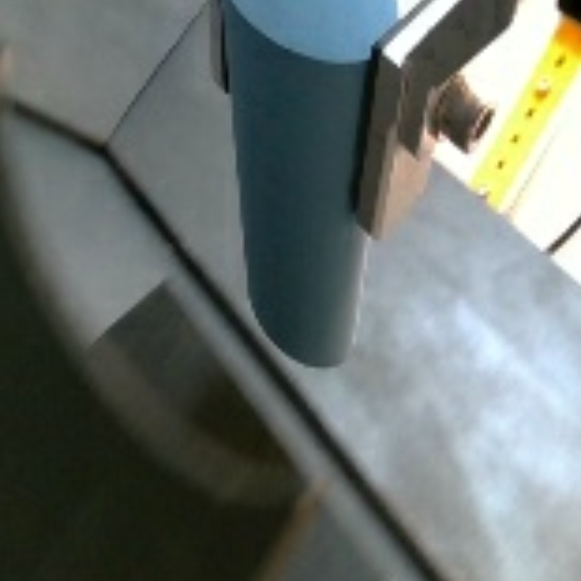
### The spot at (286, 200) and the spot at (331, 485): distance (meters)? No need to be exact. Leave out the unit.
0.20

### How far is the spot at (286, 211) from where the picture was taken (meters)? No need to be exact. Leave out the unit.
0.14

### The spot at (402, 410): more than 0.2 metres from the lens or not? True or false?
True

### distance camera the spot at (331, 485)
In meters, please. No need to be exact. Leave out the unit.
0.31

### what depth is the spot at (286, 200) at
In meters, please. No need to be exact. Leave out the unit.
0.13

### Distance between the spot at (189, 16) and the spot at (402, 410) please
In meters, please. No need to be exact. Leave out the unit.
0.35

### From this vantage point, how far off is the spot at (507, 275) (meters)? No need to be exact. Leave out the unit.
0.40

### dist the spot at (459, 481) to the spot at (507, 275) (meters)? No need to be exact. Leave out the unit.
0.13

